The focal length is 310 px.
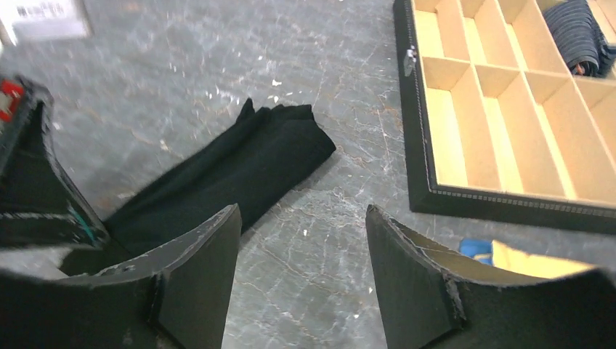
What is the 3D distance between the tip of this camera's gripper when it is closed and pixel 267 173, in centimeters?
12.6

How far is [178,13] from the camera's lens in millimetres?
412

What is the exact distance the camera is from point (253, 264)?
0.859 feet

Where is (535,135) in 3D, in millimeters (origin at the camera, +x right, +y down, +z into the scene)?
(232, -40, 315)

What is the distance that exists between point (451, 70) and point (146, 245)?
1.150ft

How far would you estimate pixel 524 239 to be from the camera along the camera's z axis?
0.295 metres

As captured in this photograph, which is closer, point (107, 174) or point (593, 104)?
point (107, 174)

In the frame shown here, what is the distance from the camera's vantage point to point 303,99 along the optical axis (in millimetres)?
357

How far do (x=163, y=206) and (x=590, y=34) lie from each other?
1.610 feet

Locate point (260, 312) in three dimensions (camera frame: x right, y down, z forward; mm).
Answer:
(-36, 106, 244)

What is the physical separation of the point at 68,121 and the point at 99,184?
0.087 meters

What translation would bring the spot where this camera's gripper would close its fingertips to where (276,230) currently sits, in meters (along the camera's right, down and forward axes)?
(-0.025, 0.032, 0.128)

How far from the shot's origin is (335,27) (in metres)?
0.427

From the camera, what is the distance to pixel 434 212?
296 millimetres

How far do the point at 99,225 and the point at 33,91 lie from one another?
0.348 ft

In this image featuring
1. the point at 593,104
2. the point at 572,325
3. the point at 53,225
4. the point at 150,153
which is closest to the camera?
the point at 572,325

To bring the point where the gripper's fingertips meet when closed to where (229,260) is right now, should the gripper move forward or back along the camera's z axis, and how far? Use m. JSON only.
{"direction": "back", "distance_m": 0.022}

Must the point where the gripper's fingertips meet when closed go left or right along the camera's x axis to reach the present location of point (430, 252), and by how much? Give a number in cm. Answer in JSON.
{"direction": "right", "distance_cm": 3.6}

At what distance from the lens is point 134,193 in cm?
28.2

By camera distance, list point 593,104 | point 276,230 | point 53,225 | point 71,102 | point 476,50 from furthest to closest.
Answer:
point 476,50 > point 593,104 > point 71,102 > point 276,230 > point 53,225

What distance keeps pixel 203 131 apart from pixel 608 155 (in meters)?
0.399

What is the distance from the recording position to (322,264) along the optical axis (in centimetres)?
26.7

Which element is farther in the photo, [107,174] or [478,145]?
[478,145]

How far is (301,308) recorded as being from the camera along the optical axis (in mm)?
248

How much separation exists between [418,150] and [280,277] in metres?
0.170

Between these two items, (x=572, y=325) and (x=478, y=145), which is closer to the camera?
(x=572, y=325)

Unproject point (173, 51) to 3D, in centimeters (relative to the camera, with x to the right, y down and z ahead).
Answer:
(-15.9, -14.9, 37.6)
